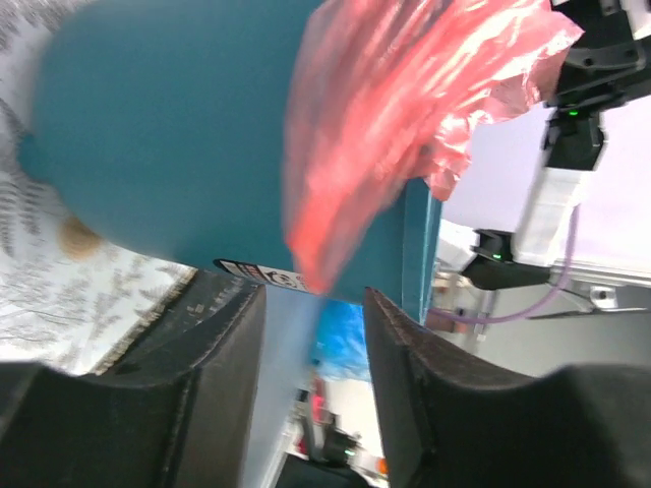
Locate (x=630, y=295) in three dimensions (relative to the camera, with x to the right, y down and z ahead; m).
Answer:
(0.693, 0.106, 0.873)

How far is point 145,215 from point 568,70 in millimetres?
381

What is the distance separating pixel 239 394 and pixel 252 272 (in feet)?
0.412

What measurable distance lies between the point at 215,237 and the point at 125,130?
0.075 metres

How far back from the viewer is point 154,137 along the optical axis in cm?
20.7

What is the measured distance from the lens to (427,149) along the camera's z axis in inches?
6.21

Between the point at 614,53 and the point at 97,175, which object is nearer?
the point at 97,175

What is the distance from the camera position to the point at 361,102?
0.478 feet

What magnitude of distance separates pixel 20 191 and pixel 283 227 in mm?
205

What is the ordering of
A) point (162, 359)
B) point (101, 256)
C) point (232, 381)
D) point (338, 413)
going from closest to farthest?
point (162, 359), point (232, 381), point (101, 256), point (338, 413)

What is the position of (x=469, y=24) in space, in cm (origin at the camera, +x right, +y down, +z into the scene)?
(5.6, -8.3, 14.7)

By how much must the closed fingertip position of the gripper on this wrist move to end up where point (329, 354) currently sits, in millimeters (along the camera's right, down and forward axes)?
(29, 240, 817)

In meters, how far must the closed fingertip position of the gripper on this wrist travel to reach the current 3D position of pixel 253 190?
0.070

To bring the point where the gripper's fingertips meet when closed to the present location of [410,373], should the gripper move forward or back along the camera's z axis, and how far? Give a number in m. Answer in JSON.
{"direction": "back", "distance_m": 0.069}

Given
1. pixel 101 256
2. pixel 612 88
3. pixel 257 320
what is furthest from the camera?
pixel 612 88

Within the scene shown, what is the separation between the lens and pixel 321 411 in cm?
107.8

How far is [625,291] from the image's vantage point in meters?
0.878

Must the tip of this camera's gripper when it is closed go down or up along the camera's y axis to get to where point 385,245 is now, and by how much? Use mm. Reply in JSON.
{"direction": "up", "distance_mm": 19}

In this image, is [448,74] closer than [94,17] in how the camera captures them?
Yes

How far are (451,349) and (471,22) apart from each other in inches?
4.89

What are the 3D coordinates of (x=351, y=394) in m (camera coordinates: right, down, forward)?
(0.101, 0.437, 1.181)

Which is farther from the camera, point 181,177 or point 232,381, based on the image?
point 181,177

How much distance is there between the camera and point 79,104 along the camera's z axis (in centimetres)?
22.7

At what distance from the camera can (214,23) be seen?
0.184 meters

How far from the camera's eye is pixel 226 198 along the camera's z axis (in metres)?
0.203

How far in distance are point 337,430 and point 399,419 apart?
1.154m

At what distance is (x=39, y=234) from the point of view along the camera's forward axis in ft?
0.949
